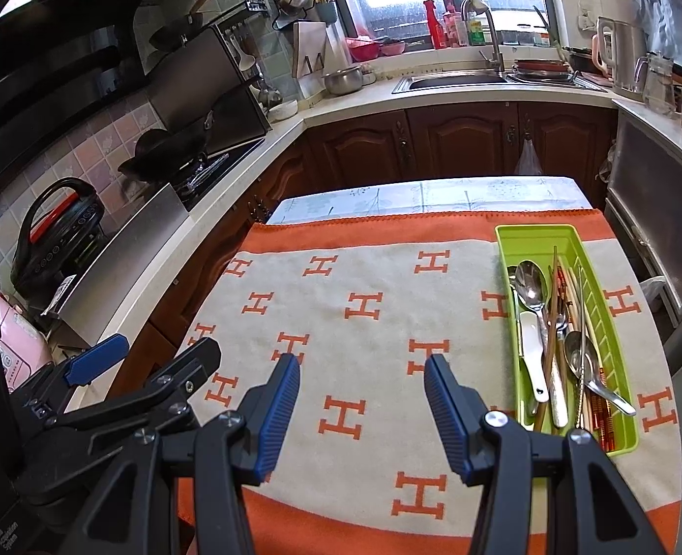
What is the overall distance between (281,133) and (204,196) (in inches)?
13.45

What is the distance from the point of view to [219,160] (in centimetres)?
78.6

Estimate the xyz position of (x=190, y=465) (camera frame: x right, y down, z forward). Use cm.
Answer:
(-4.3, 5.1, 6.4)

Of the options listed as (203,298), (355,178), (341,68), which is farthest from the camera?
(341,68)

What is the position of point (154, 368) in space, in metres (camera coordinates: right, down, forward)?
(-0.328, 0.155, 0.435)

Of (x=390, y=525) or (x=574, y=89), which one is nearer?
(x=390, y=525)

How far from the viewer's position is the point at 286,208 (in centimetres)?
64.9

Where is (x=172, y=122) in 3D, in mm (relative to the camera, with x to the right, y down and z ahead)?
(-634, -572, 883)

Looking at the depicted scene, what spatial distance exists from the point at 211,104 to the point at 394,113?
595mm

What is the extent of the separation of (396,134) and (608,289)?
0.775m

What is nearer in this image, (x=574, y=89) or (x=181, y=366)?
(x=181, y=366)

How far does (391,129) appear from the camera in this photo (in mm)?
853

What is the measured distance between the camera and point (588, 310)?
0.248 meters

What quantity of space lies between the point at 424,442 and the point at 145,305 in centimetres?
44.3

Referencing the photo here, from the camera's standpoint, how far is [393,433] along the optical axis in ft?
0.819

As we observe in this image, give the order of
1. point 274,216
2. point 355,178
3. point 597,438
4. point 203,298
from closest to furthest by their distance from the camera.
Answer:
point 597,438 < point 203,298 < point 274,216 < point 355,178

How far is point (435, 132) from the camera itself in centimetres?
82.2

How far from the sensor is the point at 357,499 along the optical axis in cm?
21.2

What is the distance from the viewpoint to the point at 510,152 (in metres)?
0.784

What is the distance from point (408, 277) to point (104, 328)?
48.6 centimetres

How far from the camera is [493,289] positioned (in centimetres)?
32.8

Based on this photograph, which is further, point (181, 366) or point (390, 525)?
point (390, 525)

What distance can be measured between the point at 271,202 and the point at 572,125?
94.6cm
